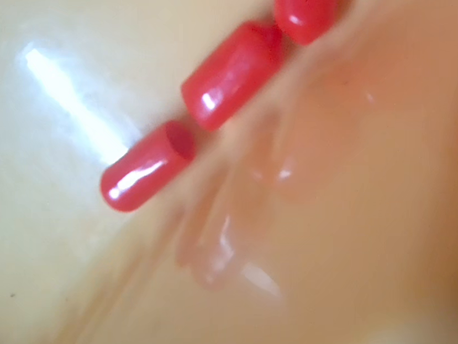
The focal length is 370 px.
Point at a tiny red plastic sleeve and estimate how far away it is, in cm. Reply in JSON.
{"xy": [160, 156], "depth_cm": 8.4}
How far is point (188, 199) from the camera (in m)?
0.091
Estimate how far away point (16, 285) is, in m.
0.110
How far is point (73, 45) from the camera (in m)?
0.088
